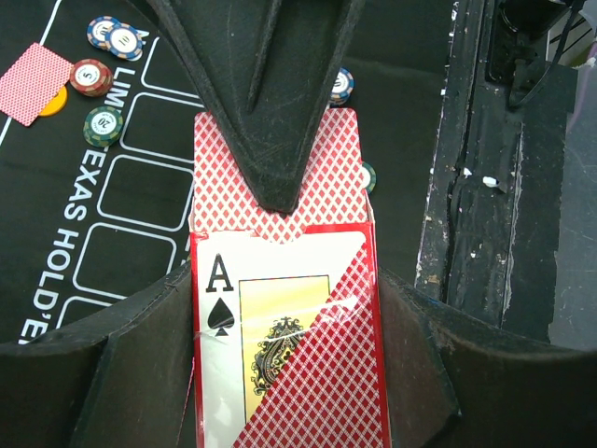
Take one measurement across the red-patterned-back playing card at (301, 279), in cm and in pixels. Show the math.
Actual size ≈ 6.2 cm
Opposite edges: (194, 283), (376, 277)
Apparent size = √((376 − 194)² + (283 − 277)²) = 182 px
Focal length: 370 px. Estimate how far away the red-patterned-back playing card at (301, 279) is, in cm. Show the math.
Distance = focal length × actual size / apparent size = 370 × 6.2 / 182 = 12.6 cm
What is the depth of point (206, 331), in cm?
12.0
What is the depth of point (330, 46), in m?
0.115
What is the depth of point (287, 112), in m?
0.120
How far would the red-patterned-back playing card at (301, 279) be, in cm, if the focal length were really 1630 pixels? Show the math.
Distance = focal length × actual size / apparent size = 1630 × 6.2 / 182 = 55.5 cm
